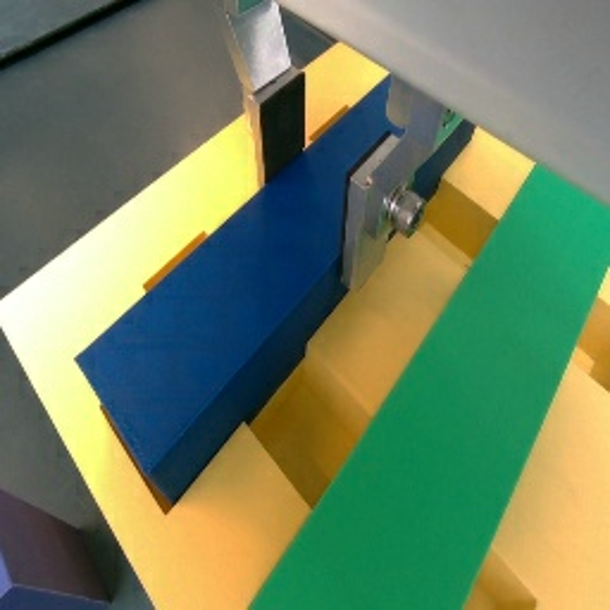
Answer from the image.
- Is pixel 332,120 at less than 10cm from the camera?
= No
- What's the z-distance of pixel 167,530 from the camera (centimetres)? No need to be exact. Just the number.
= 11
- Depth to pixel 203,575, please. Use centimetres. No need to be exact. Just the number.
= 11
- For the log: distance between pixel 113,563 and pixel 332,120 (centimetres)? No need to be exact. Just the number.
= 19
